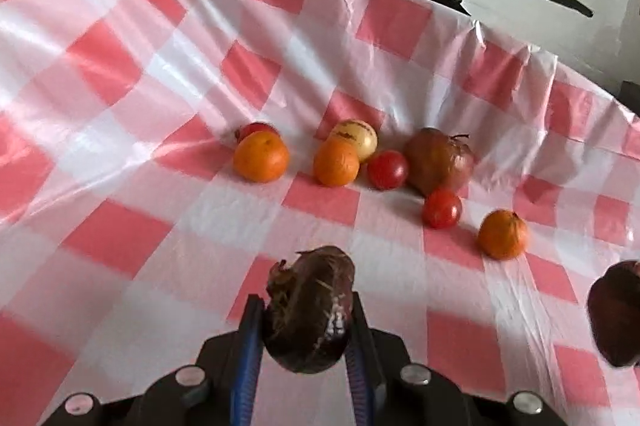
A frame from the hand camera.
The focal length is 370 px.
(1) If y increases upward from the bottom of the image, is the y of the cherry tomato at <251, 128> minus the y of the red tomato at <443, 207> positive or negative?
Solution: positive
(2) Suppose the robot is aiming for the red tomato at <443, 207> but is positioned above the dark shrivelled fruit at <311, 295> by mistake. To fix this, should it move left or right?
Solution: right
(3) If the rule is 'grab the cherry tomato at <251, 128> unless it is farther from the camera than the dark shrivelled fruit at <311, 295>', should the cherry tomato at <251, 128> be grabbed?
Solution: no
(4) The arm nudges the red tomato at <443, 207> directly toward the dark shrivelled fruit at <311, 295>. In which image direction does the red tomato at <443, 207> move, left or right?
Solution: left
